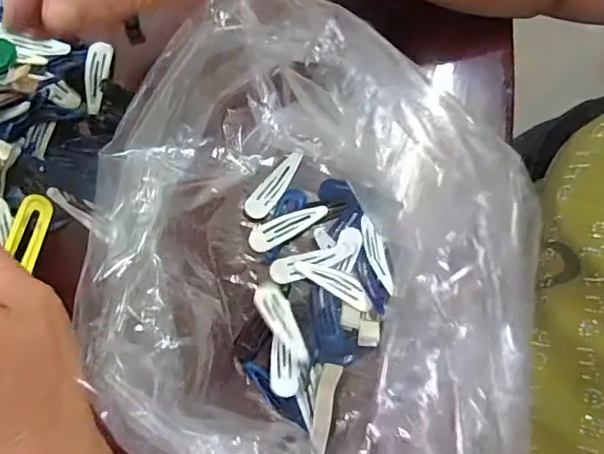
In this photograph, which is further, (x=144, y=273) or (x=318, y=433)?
(x=318, y=433)

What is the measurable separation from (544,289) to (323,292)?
0.369 feet

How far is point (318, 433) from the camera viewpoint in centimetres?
24.2

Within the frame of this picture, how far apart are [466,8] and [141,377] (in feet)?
0.923

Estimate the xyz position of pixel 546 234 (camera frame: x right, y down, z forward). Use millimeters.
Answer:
(131, 4, 272)

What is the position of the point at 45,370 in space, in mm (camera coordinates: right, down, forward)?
(-92, 51, 177)

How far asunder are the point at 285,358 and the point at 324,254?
58 millimetres

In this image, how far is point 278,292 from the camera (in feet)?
0.865

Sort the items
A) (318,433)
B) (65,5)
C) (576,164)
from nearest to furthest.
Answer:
(65,5) → (318,433) → (576,164)

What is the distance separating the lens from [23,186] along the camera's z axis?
26.5cm

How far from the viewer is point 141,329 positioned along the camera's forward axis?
0.206 metres

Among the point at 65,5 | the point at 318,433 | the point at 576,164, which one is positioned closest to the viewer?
the point at 65,5

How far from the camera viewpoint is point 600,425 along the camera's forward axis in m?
0.212

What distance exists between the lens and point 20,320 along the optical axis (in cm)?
17.9

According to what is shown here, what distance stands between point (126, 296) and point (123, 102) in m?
0.132

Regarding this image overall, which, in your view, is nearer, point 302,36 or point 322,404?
point 302,36

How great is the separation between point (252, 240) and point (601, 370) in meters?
0.173

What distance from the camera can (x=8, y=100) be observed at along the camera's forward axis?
0.256 meters

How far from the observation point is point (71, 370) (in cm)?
18.3

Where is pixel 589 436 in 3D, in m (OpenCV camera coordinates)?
(0.121, 0.088, 0.214)

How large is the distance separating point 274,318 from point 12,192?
15.4 centimetres

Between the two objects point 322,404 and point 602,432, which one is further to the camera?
point 322,404

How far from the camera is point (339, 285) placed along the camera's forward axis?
0.262m
